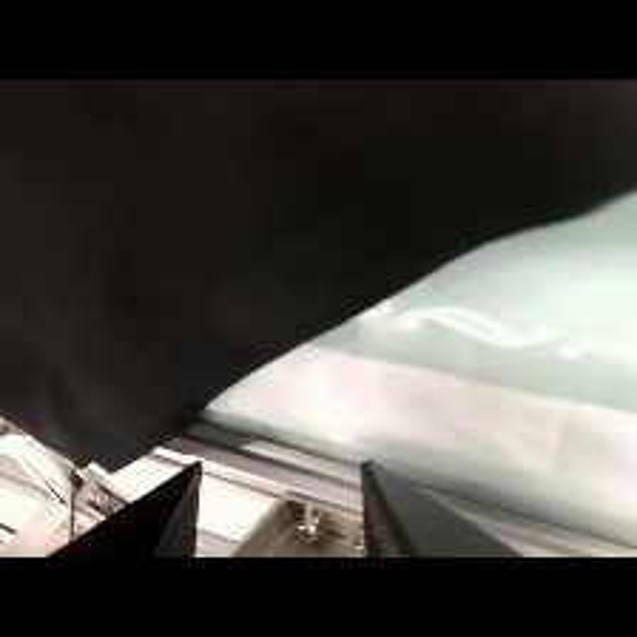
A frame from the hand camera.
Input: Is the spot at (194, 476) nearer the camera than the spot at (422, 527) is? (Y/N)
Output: N
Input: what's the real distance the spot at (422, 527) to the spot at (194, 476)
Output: ~0.063 m
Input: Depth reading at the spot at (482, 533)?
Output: Roughly 0.145 m from the viewpoint.
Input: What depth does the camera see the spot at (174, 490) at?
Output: About 0.166 m.
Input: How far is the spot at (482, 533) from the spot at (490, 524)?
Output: Around 0.126 m.
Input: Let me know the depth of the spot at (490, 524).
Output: Roughly 0.261 m.
